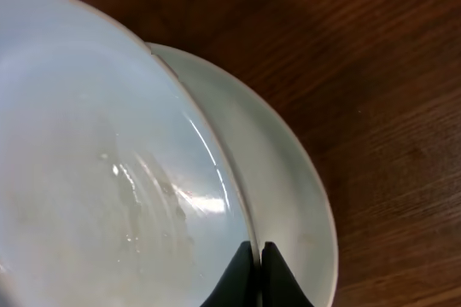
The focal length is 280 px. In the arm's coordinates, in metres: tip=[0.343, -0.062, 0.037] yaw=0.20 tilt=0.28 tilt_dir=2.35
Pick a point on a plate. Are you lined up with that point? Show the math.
Plate: pixel (289, 208)
Going straight down, the gripper lands at: (272, 204)
Error right in the picture ≈ 0.009 m
Error up in the picture ≈ -0.002 m
Picture right, in the arm's axes = (cos(yaw), sin(yaw)) = (cos(0.20), sin(0.20)) = (0.980, 0.199)
Picture up, in the arm's axes = (-sin(yaw), cos(yaw)) = (-0.199, 0.980)
Move = error right × picture right + error up × picture up = 0.009 × (0.980, 0.199) + (-0.002) × (-0.199, 0.980) = (0.009, 0.000) m
New position = tip + move = (0.343, -0.062) + (0.009, 0.000) = (0.352, -0.062) m
Distance to move = √(0.009² + 0.000²) = 0.009 m
Lined up (within 0.02 m)? 0.009 < 0.02, so yes
